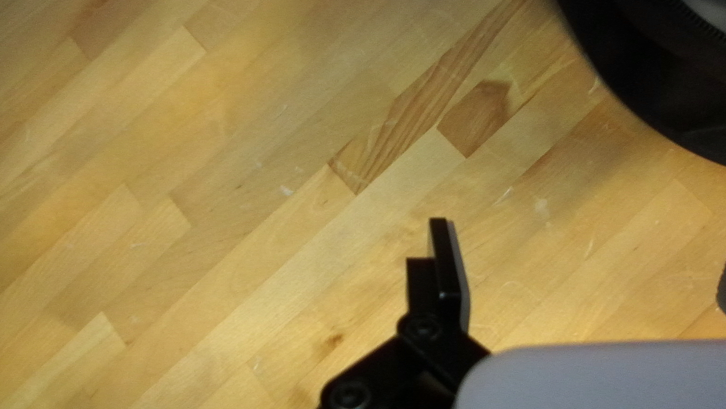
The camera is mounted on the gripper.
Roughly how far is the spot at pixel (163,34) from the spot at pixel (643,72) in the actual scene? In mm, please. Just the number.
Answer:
294
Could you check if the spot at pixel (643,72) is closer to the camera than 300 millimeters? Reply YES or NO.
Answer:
YES
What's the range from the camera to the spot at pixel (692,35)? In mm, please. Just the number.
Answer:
166
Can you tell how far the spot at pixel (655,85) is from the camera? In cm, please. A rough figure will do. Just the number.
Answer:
24
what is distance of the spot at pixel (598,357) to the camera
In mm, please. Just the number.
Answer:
77
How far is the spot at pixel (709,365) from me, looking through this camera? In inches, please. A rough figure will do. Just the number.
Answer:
3
